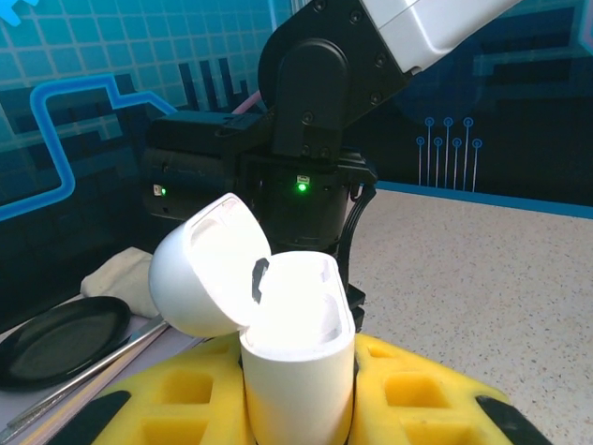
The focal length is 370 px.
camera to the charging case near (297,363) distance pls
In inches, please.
2.3 inches
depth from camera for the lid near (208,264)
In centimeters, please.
6.2 centimeters
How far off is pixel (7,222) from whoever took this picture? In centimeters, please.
47.0 centimeters
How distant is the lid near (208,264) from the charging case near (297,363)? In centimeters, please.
2.2 centimeters
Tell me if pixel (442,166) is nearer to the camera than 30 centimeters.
No
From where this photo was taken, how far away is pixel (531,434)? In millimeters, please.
53 millimeters
